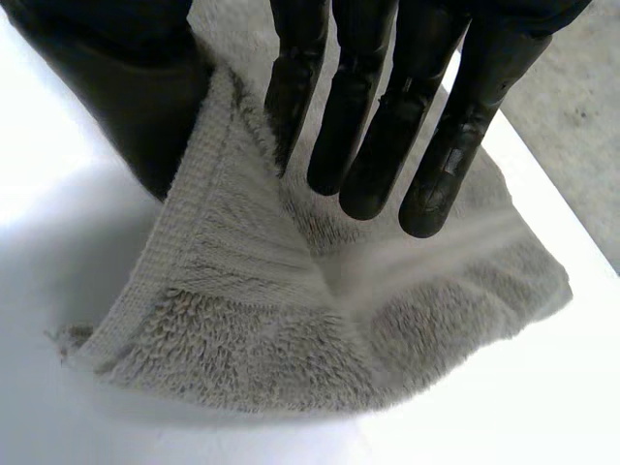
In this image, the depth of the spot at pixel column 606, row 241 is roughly 53.0 centimetres.
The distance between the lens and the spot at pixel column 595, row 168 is 52.1 centimetres.
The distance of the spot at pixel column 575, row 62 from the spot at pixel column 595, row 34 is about 3.5 centimetres.
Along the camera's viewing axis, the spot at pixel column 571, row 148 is 53.5 centimetres out.
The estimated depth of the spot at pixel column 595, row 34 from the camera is 49.2 centimetres.
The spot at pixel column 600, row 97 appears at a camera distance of 50.2 centimetres.
